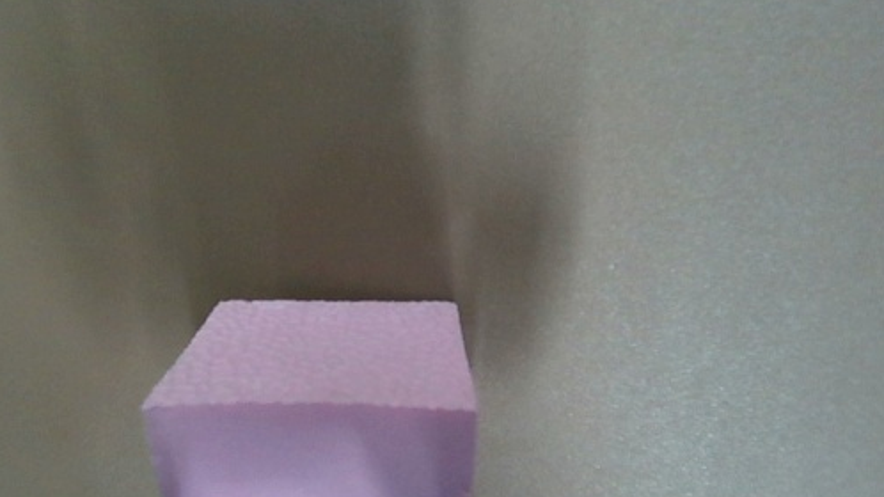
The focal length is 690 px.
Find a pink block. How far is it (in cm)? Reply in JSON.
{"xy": [313, 425], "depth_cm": 12.2}
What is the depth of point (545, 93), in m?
0.15
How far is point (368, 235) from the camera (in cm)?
17.3
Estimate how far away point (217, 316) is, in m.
0.16
